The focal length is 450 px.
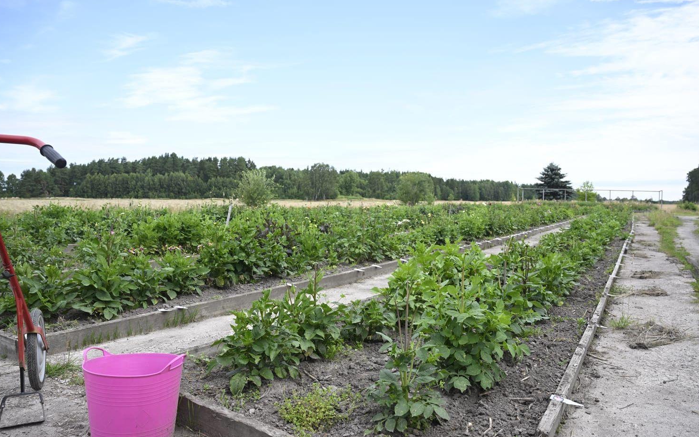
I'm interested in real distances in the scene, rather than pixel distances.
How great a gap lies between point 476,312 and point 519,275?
7.79 feet

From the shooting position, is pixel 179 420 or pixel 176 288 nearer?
pixel 179 420

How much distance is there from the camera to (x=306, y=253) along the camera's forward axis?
754 centimetres

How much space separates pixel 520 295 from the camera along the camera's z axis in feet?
16.0

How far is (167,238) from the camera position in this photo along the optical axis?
8758 mm

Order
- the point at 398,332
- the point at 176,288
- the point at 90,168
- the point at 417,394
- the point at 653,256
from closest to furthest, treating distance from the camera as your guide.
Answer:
1. the point at 417,394
2. the point at 398,332
3. the point at 176,288
4. the point at 653,256
5. the point at 90,168

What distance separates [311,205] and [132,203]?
8287 mm

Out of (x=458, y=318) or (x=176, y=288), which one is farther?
(x=176, y=288)

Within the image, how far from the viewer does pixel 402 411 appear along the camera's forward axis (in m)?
2.58

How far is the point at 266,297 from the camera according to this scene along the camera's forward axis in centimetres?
340

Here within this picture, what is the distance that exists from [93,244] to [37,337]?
99.2 inches

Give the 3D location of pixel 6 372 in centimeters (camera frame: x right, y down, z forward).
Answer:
(-297, 133, 386)

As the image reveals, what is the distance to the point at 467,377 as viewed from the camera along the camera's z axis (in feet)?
10.6

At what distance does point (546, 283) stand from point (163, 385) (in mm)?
4790

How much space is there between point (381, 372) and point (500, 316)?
1.03 m

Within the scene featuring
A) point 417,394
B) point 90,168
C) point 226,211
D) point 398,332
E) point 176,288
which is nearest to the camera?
point 417,394

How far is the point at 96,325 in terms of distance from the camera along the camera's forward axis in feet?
15.0

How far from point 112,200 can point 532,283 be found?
103ft

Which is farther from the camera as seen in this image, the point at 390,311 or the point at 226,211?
the point at 226,211

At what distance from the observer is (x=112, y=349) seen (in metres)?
4.32

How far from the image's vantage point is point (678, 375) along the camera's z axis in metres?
4.10

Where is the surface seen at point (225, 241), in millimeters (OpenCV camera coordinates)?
(-1783, 327, 6414)

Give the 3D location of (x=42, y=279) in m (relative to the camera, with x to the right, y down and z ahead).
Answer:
(-3.35, 0.67, 4.87)
